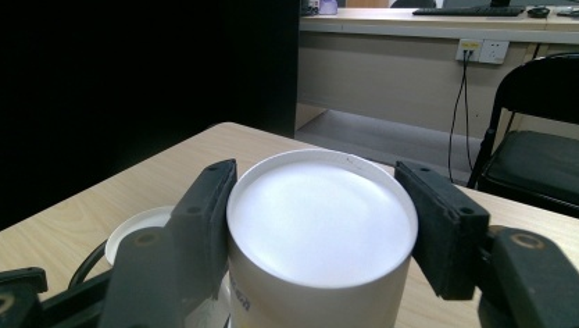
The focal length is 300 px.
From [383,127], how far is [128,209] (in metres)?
1.53

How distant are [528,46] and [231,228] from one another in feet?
4.76

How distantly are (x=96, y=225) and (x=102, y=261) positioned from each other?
7.5 cm

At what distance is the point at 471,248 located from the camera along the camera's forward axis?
0.07m

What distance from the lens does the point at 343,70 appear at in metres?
1.58

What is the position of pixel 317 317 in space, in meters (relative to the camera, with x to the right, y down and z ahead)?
(0.006, 0.035, 0.069)

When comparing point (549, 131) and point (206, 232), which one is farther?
point (549, 131)

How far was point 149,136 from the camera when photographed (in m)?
1.01

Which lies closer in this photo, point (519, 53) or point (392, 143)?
point (519, 53)

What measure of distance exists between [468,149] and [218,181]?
157.5 centimetres

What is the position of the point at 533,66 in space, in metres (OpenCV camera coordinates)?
(0.547, -0.219, 0.672)

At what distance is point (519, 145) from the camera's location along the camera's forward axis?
96.3 centimetres

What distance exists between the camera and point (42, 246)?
37.5 centimetres

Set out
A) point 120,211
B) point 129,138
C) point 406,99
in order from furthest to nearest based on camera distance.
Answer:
point 406,99, point 129,138, point 120,211

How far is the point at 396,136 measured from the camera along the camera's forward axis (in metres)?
1.65

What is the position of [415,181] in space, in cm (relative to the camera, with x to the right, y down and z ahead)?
(3.7, 0.5, 8.9)

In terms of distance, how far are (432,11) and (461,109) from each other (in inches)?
17.96

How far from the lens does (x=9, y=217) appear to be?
0.81m

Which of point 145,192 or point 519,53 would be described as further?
point 519,53

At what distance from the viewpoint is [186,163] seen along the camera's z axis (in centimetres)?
53.1

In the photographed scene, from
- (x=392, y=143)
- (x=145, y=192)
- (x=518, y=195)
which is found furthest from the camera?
(x=392, y=143)

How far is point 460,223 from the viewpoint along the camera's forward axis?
6.9cm

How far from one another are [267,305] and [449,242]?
0.05m
